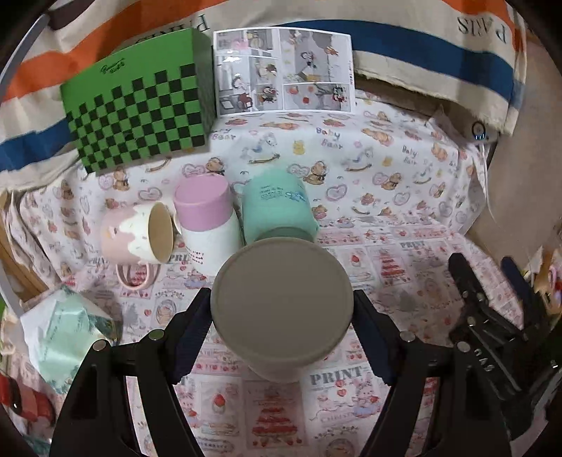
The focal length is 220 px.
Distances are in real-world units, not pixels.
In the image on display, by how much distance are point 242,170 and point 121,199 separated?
18.1 cm

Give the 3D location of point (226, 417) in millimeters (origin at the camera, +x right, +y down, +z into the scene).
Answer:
(-50, 171, 144)

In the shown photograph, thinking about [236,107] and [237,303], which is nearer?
[237,303]

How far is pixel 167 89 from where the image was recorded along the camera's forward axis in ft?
0.51

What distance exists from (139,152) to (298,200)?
0.637ft

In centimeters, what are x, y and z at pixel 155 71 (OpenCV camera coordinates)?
(-11.8, -15.6, 13.6)

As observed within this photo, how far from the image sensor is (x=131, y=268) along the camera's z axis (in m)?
0.26

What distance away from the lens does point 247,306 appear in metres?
0.10

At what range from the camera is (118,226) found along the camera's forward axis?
0.22 m

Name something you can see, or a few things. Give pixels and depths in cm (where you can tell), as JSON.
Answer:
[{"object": "counter", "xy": [386, 218], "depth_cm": 35.1}, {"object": "grey cup", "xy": [282, 306], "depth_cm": 9.5}, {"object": "hanging cloth", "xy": [422, 46]}]

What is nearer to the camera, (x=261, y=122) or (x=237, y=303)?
(x=237, y=303)

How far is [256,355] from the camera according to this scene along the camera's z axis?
0.08m

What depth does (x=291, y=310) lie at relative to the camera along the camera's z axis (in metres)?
0.09

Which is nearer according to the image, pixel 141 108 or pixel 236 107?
pixel 141 108

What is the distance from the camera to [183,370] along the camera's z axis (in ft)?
0.21

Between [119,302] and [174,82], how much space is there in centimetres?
27.3

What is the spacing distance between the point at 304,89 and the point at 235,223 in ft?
0.77

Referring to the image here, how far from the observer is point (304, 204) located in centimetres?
24.8
